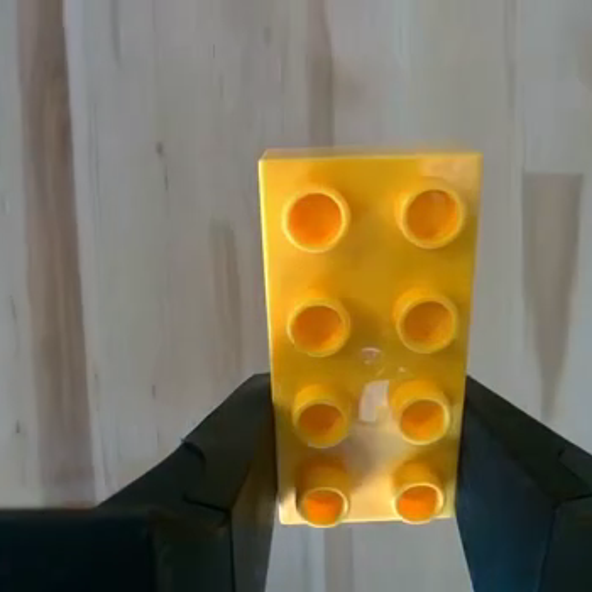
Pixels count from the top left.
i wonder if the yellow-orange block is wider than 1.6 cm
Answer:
yes
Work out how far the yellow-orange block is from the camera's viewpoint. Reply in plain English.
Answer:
The distance from the camera to the yellow-orange block is 8.4 cm.
